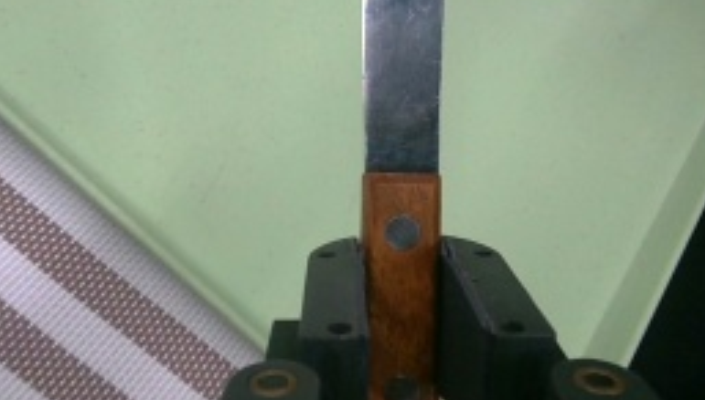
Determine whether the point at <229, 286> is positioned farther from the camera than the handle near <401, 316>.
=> Yep.
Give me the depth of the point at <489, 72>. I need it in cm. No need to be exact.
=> Approx. 24 cm.
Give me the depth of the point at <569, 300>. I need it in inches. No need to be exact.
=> Approx. 8 in.
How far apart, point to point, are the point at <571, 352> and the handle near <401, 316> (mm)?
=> Approx. 132 mm.
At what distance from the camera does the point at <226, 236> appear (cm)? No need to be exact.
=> Approx. 18 cm.
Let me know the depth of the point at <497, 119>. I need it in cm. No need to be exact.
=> Approx. 23 cm.
